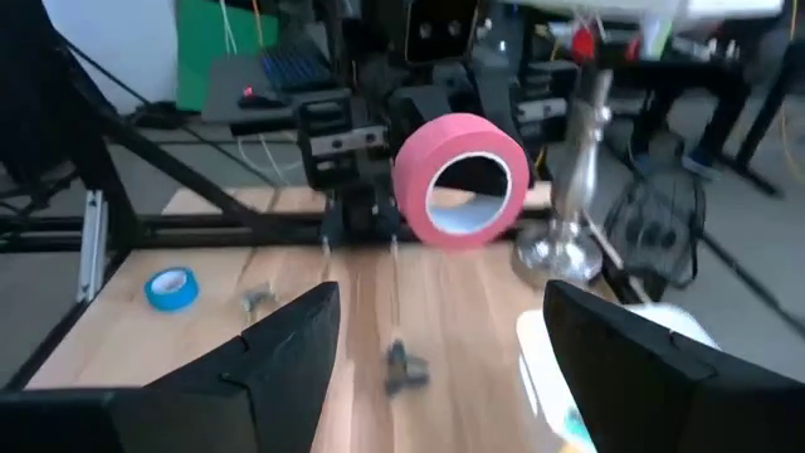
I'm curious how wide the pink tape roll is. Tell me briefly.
6.0 centimeters or so.
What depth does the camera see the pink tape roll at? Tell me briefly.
Looks like 17.2 centimeters.
